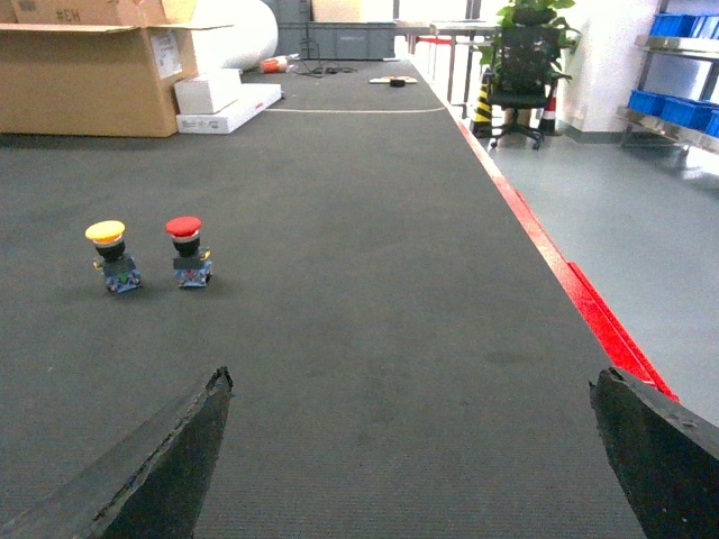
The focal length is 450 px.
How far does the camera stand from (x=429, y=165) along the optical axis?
3.143 feet

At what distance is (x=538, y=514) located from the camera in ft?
0.99

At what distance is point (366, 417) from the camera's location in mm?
368

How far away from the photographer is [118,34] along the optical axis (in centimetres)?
101.0

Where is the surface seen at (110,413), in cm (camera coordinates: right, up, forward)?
(-21.0, -11.0, 36.7)

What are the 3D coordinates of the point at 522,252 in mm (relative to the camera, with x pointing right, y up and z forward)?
(217, 38, 631)

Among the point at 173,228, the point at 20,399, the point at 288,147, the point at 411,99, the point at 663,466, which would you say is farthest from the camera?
the point at 411,99

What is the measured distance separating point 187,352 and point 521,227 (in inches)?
20.49

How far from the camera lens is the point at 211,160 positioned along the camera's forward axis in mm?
980

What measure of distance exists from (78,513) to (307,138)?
3.764 feet

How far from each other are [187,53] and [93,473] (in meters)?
1.37

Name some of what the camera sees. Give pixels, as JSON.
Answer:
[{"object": "steel rack", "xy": [681, 134]}]

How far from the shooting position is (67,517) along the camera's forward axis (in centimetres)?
6.0

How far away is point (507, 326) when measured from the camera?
477 mm

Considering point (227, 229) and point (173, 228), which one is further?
point (227, 229)

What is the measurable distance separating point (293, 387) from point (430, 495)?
0.15 m

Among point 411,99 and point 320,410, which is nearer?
point 320,410

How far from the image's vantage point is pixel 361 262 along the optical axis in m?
0.59
